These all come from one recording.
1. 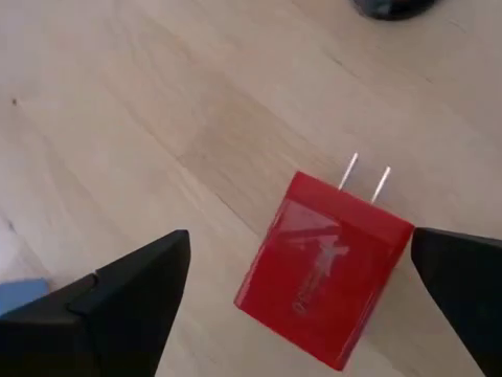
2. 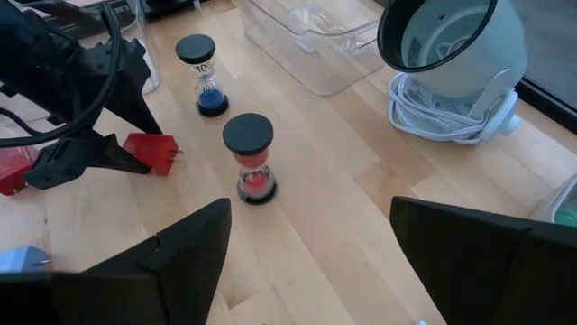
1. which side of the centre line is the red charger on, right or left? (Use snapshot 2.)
left
